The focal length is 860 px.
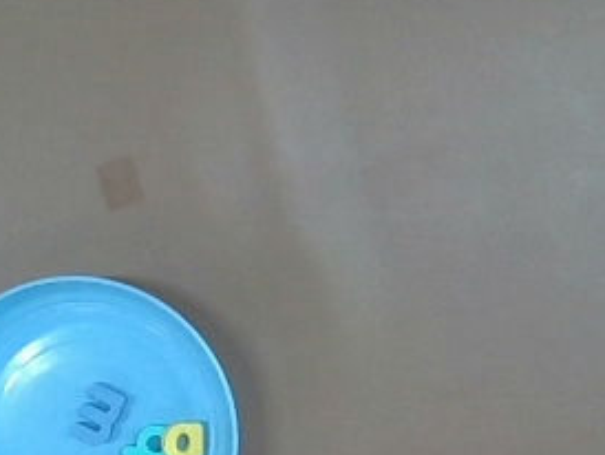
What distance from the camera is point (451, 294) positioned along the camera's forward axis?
21.10 inches

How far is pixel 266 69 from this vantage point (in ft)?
1.799

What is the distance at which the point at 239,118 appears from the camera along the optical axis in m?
0.546

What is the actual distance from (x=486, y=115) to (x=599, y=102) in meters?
0.070

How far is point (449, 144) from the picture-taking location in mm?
543

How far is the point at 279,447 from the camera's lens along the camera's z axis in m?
0.531

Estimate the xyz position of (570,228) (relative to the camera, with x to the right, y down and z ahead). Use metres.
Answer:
(0.168, 0.002, 0.538)

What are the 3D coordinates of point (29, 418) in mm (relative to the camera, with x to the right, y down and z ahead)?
(-172, 121, 531)

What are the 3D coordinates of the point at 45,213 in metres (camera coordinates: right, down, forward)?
(-0.161, -0.008, 0.544)

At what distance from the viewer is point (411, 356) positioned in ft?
1.750

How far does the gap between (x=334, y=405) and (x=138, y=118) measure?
217mm

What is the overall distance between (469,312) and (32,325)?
27.3cm

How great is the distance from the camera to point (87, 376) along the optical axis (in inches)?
20.95

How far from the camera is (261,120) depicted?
1.792 feet

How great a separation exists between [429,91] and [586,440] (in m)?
0.240

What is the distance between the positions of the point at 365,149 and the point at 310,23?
3.32 inches

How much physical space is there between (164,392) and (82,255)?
0.100 meters

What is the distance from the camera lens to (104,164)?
0.546m
